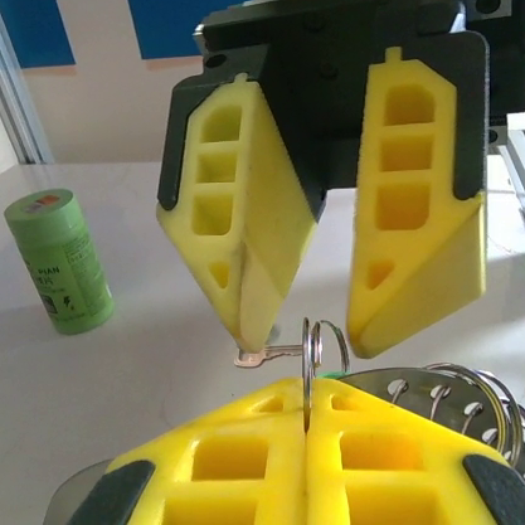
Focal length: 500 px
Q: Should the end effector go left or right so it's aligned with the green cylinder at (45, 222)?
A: Left
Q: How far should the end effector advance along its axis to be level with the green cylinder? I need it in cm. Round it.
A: About 24 centimeters
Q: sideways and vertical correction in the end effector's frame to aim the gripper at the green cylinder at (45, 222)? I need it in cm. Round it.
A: 18 centimeters to the left, 8 centimeters down
